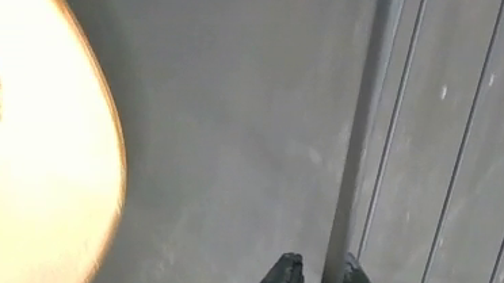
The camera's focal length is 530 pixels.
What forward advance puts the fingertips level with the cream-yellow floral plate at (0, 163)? 5.1 cm
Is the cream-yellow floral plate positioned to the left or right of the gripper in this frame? Left
